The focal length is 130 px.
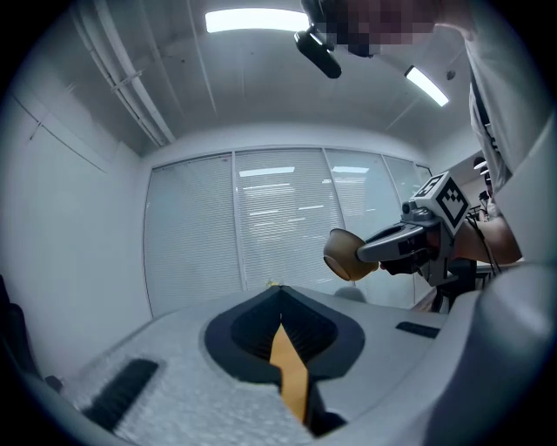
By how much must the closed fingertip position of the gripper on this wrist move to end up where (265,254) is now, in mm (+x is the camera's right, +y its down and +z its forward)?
(-145, 245, 1088)

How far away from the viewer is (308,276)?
3.926 feet

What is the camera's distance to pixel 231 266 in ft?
3.725

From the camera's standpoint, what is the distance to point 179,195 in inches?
47.81

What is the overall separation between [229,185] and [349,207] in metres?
1.357

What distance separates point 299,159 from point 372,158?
4.114 feet

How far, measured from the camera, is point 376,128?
187.3cm

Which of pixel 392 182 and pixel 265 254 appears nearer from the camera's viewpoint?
pixel 265 254

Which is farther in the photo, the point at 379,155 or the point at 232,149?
the point at 379,155

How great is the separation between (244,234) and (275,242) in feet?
0.979

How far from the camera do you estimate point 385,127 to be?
193.7 centimetres

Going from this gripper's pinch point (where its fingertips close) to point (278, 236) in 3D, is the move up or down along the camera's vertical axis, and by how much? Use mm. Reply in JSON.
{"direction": "down", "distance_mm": 78}

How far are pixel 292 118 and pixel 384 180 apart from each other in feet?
5.364

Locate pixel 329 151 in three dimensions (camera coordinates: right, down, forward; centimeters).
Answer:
(66.5, -96.1, 157.1)

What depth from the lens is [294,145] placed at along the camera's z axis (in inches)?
58.24

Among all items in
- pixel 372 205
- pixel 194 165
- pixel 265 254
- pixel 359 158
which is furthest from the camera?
pixel 359 158

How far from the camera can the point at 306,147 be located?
4.942ft

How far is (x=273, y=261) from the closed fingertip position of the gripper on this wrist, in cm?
112.8

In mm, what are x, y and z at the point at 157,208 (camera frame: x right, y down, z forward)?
(-1368, -159, 1149)

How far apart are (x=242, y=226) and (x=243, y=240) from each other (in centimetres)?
14.3

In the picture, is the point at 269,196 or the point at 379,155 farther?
the point at 379,155

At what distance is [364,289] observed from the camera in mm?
1225

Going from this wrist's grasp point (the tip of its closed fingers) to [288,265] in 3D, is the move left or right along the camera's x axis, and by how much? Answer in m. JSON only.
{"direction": "right", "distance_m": 0.075}

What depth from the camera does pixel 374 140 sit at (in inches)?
70.20

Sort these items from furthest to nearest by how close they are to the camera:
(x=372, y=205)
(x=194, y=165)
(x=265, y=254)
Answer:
(x=372, y=205), (x=194, y=165), (x=265, y=254)

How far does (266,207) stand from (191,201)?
0.796 metres

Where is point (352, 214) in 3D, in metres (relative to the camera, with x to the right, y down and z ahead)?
(0.842, -0.094, 1.398)
